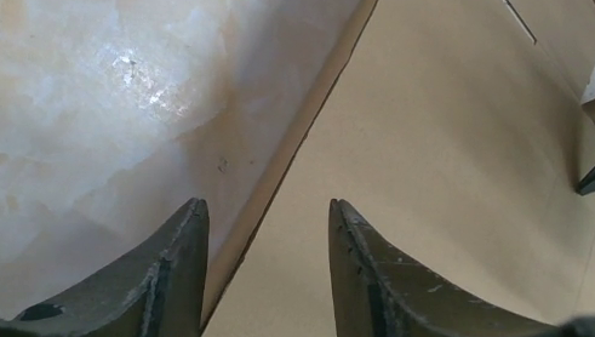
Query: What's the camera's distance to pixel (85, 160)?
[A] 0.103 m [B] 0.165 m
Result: [B] 0.165 m
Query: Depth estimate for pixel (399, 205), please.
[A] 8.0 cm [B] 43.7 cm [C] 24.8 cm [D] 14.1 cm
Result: [C] 24.8 cm
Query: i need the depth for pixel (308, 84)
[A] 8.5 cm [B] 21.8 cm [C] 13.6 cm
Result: [B] 21.8 cm
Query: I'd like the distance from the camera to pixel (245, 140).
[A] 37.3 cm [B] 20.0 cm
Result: [B] 20.0 cm
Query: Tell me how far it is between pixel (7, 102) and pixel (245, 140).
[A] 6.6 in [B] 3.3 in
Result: [B] 3.3 in
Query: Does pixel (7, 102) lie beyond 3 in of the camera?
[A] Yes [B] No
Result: [A] Yes
